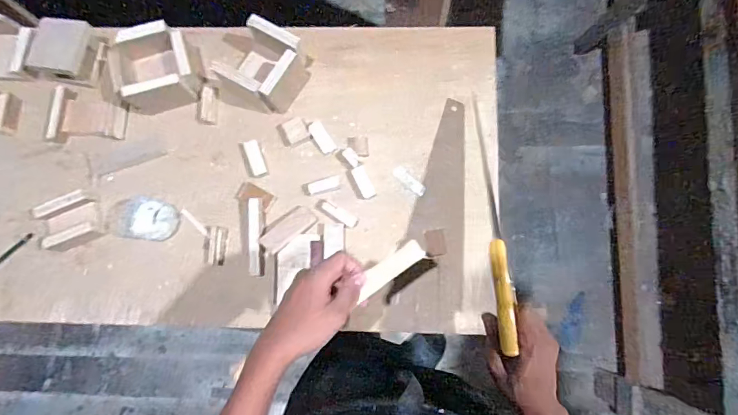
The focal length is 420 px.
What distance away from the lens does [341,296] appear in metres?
0.466

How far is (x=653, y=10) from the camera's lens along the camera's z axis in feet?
4.526

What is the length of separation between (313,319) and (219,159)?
38.2 centimetres

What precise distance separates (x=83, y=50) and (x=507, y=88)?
1.285m

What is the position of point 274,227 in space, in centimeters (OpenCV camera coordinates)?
(-15.4, 3.3, 68.2)

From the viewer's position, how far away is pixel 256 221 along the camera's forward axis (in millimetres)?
670

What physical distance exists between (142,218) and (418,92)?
50.5cm

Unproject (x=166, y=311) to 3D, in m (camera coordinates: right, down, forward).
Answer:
(-0.334, 0.172, 0.692)

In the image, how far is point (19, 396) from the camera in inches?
52.53

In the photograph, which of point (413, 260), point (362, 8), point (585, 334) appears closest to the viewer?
point (413, 260)

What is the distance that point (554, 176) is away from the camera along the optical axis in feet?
4.737

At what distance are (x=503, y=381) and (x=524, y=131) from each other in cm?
112.9

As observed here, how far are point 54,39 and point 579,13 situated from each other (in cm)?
151.0

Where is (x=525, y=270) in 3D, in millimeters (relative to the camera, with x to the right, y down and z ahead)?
(537, 217, 1444)

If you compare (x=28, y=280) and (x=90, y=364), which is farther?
(x=90, y=364)

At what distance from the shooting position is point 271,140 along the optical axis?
0.704m

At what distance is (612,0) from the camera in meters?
1.426

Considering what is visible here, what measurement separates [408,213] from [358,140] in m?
0.150

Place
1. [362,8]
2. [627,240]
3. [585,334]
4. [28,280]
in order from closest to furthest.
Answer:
[28,280] < [627,240] < [585,334] < [362,8]

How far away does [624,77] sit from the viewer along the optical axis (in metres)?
1.293

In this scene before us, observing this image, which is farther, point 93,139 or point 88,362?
point 88,362

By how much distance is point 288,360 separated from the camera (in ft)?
1.391
